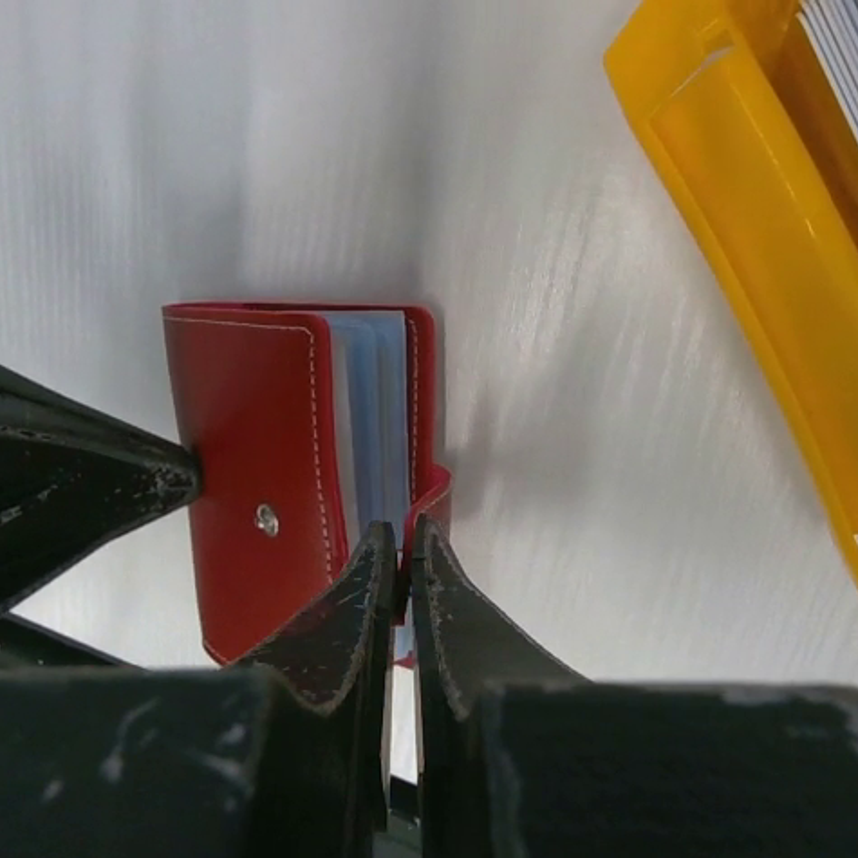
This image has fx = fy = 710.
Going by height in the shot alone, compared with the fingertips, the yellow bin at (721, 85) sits higher.
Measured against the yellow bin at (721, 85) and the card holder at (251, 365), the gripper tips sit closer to the card holder.
